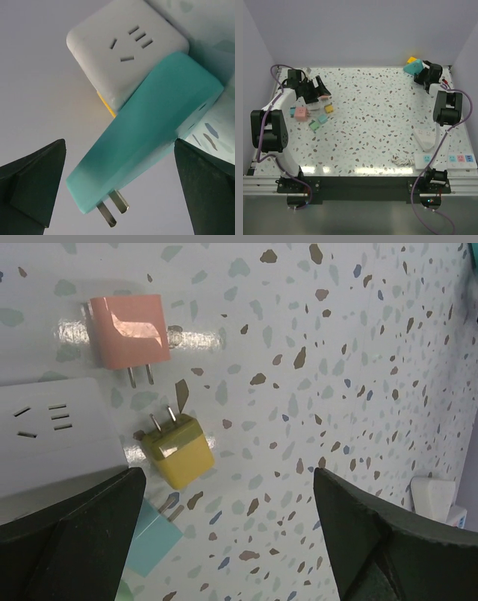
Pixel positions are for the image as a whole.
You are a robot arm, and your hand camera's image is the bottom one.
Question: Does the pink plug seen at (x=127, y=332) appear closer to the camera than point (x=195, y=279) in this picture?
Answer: Yep

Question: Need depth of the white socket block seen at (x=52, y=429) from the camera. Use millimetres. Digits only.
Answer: 132

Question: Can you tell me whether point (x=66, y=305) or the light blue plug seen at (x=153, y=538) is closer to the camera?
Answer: point (x=66, y=305)

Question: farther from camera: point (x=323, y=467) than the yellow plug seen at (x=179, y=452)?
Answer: Yep

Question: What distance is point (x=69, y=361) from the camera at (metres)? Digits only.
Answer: 0.183

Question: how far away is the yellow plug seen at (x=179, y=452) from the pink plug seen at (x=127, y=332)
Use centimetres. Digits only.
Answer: 8.8

